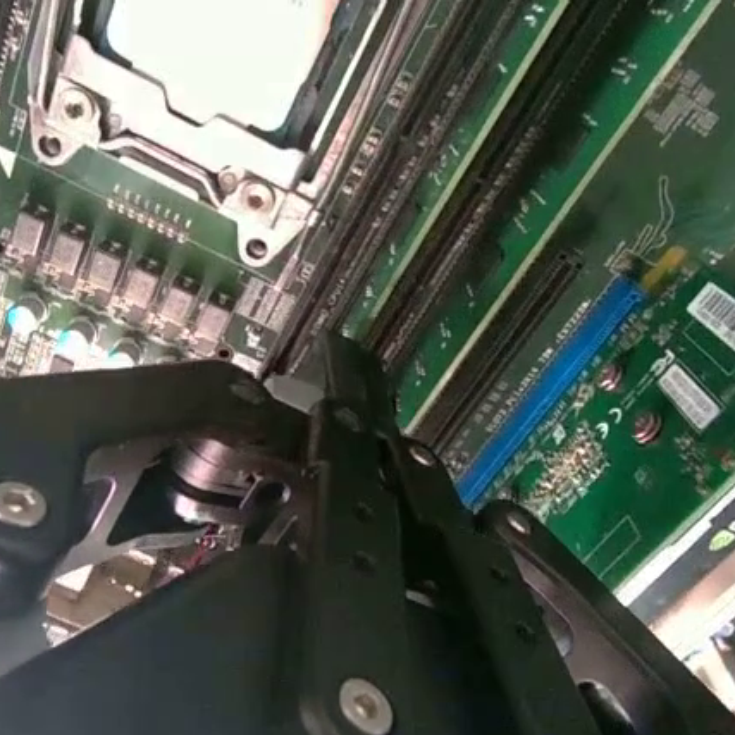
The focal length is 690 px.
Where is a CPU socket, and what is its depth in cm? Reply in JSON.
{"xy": [207, 71], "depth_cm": 14.9}
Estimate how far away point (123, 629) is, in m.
0.071
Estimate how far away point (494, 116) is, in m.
0.150
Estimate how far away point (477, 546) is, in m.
0.102
